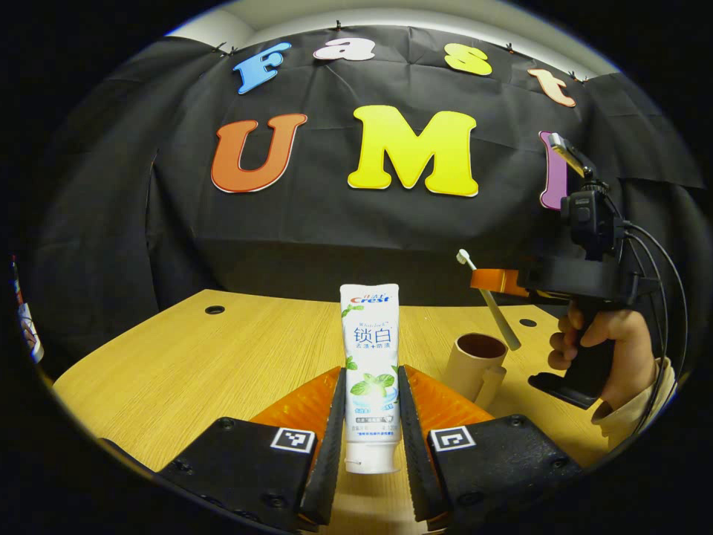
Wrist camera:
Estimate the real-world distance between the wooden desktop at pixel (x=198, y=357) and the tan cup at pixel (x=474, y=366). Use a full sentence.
The 3D distance between the wooden desktop at pixel (x=198, y=357) and the tan cup at pixel (x=474, y=366) comes to 42.4 cm.
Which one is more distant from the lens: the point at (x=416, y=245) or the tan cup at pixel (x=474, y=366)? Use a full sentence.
Of the point at (x=416, y=245) and the tan cup at pixel (x=474, y=366), the one sitting further away is the point at (x=416, y=245).
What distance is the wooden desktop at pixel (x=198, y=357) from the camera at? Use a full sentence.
The camera sees the wooden desktop at pixel (x=198, y=357) at a depth of 31.8 cm.
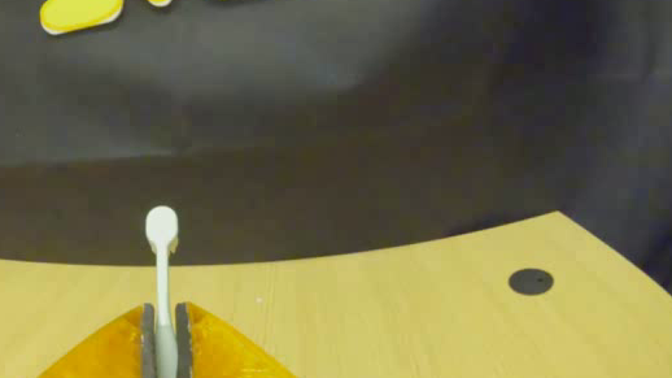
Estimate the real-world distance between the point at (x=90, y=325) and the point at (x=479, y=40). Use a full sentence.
The 3D distance between the point at (x=90, y=325) and the point at (x=479, y=40) comes to 52.3 cm.
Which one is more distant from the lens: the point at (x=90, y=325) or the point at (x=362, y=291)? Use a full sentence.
Of the point at (x=90, y=325) and the point at (x=362, y=291), the one sitting further away is the point at (x=362, y=291).
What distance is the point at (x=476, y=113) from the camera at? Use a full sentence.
The camera sees the point at (x=476, y=113) at a depth of 44.3 cm.
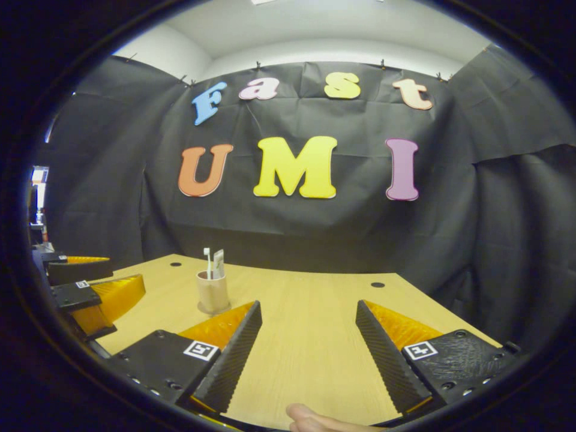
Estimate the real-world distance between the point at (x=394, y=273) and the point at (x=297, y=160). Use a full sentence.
The 3D distance between the point at (x=394, y=273) and the point at (x=297, y=160) comes to 68.3 cm.
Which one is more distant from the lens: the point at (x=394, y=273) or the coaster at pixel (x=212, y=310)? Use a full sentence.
Of the point at (x=394, y=273) and the coaster at pixel (x=212, y=310), the one sitting further away is the point at (x=394, y=273).
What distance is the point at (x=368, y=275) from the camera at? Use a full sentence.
The camera sees the point at (x=368, y=275) at a depth of 69.5 cm.
